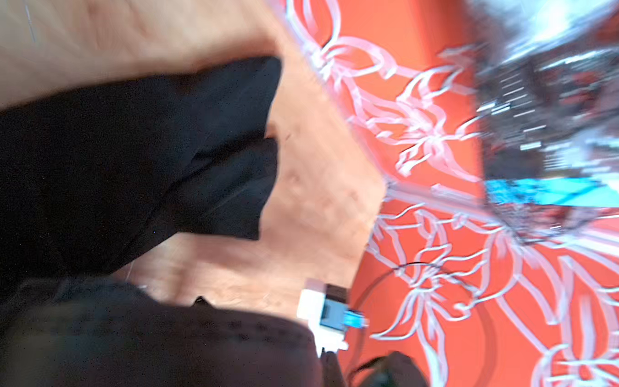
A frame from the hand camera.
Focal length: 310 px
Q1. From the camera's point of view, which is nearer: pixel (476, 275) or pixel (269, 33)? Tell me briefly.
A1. Pixel (269, 33), by the look of it.

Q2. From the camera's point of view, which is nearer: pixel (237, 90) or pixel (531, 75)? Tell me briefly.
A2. Pixel (531, 75), by the look of it.

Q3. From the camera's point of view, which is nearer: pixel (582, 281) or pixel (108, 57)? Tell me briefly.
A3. Pixel (108, 57), by the look of it.

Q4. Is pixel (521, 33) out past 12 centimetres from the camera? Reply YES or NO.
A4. YES

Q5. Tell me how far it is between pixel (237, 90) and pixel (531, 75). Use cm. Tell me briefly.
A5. Estimated: 27.5 centimetres.

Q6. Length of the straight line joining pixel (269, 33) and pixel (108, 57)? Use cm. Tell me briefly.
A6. Approximately 20.7 centimetres.

